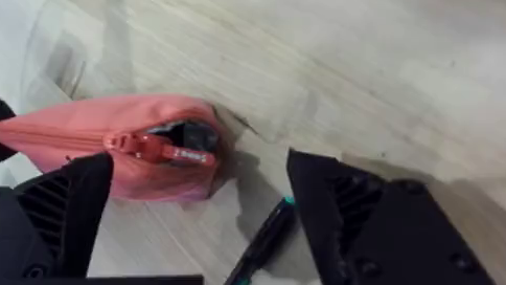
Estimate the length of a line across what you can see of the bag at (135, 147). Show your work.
Real size ≈ 17.9 cm
Edge pixels: (9, 147), (223, 147)
Size in pixels = 223 − 9 = 214 px
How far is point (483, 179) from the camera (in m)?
0.202
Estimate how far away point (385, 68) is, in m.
0.239
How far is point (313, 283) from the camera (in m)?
0.250
